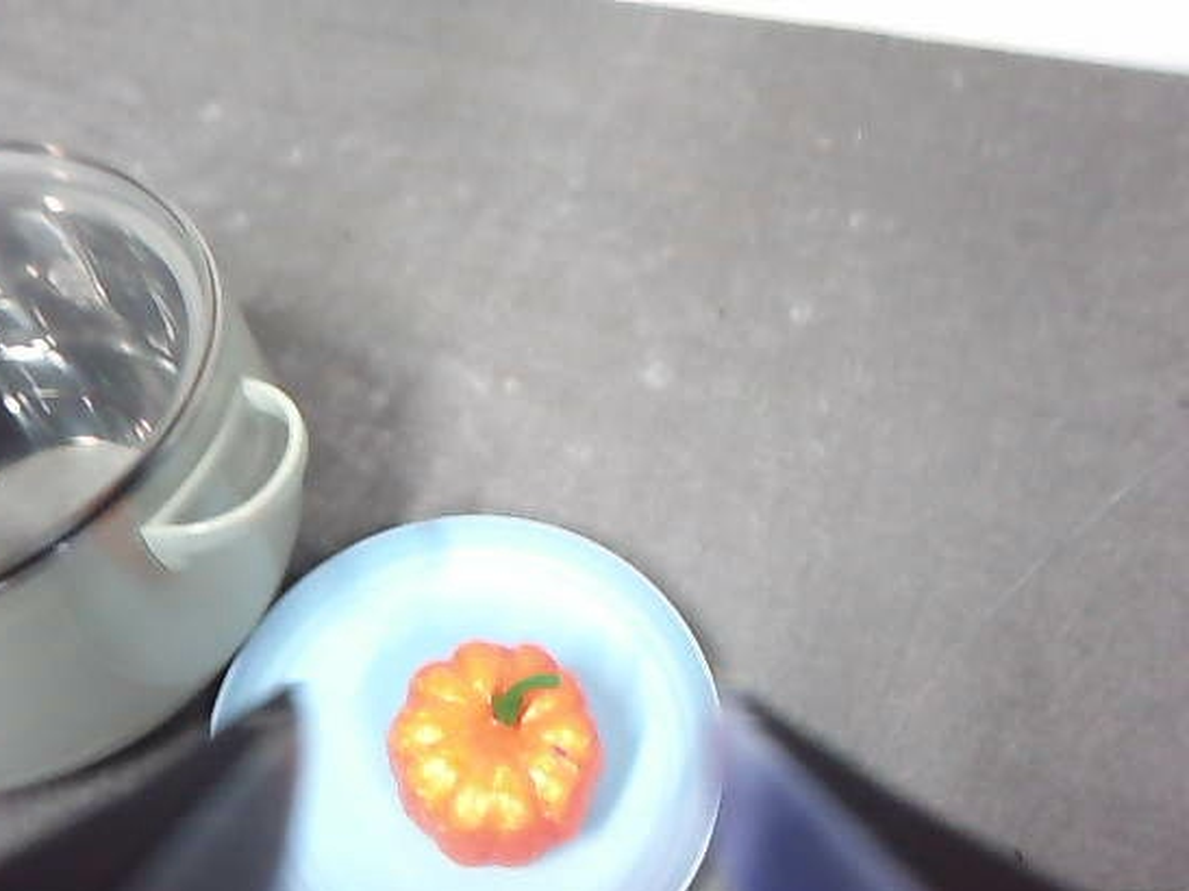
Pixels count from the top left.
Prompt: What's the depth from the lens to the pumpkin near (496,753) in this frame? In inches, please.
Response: 13.4 inches.

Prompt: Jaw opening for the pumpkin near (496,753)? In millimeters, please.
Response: 73 millimeters.

